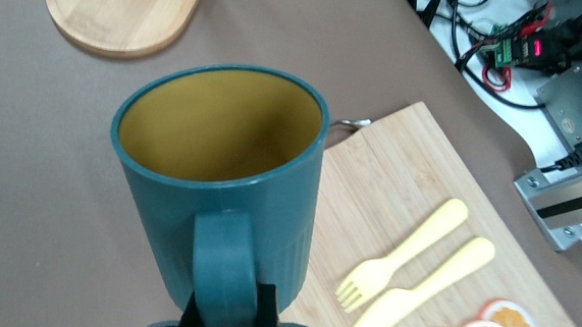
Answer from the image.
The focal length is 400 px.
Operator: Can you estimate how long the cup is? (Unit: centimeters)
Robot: 11.5 cm.
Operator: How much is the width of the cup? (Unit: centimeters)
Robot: 6.7 cm.
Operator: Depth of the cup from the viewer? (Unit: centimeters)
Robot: 19.9 cm.
